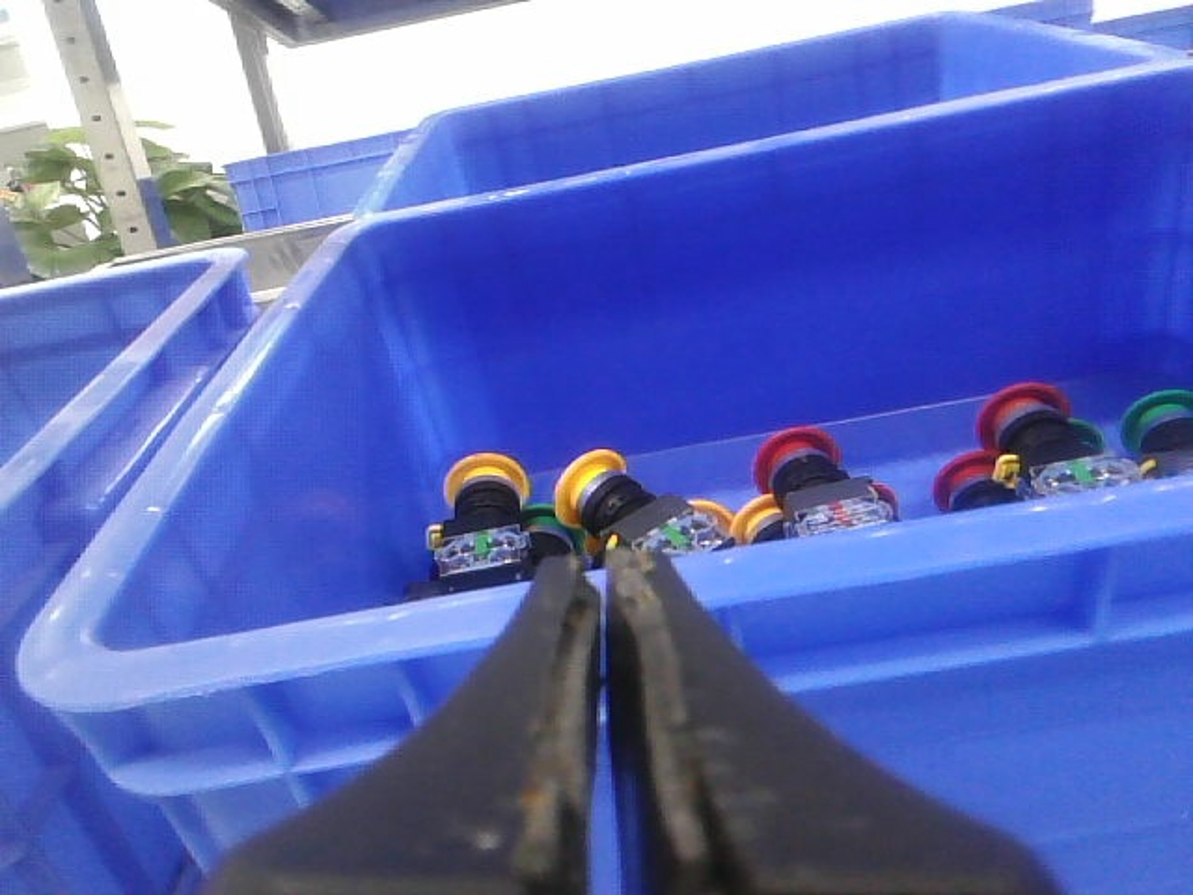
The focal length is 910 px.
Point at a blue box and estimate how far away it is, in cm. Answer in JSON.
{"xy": [822, 84], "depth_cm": 73.6}
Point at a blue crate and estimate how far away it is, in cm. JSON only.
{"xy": [71, 439], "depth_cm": 28.8}
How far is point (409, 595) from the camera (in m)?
0.389
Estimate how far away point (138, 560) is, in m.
0.217
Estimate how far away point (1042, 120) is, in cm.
43.4
